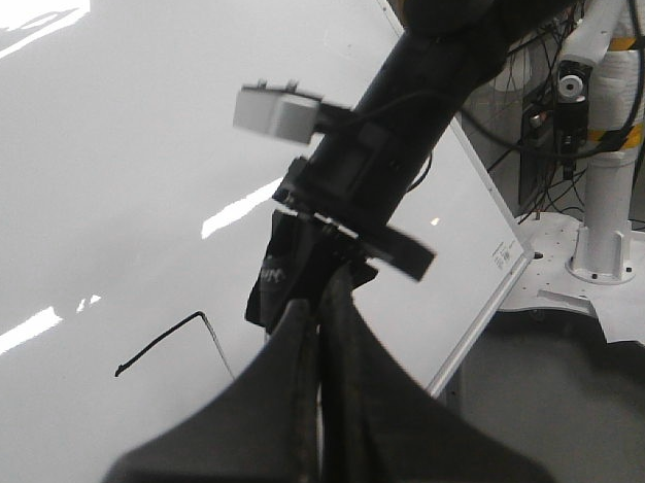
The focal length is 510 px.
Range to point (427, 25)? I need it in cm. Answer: 28.4 centimeters
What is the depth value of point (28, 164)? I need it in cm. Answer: 38.0 centimeters
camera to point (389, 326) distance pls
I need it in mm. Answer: 571 millimeters
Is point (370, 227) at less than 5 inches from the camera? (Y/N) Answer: N
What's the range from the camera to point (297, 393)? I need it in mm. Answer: 73 millimeters
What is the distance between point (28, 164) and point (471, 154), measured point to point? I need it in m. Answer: 0.588 meters
